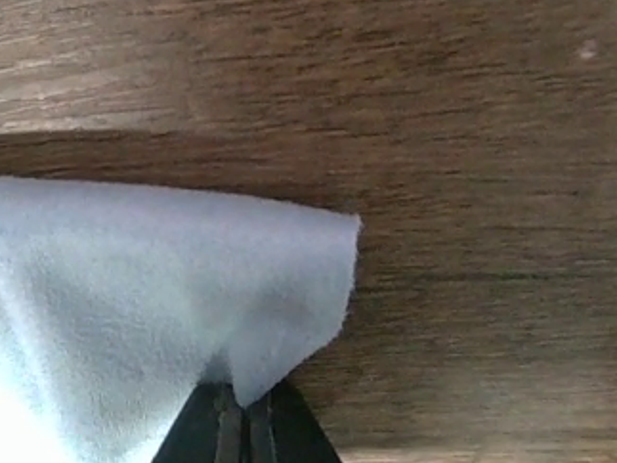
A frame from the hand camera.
### How far back from the lens is the point at 184,328?
a: 26 centimetres b: 15 centimetres c: 9 centimetres d: 45 centimetres
c

### distance from camera to the point at 203,446?
a: 15 centimetres b: 4 centimetres c: 2 centimetres d: 8 centimetres
d

### Give the depth of the point at 268,437 relative to the camera.
a: 16 centimetres b: 8 centimetres
b

### So how far away from us is the point at 4,274 in this picture?
a: 17 centimetres b: 8 centimetres c: 12 centimetres
b

### Does the point at 134,48 sit beyond the 10 centimetres mark from the camera?
a: Yes b: No
b

### What's the depth to the point at 583,115?
a: 15 centimetres b: 2 centimetres c: 4 centimetres d: 7 centimetres
d

### the camera and the point at 58,85 more than 11 centimetres apart?
a: No b: Yes
a

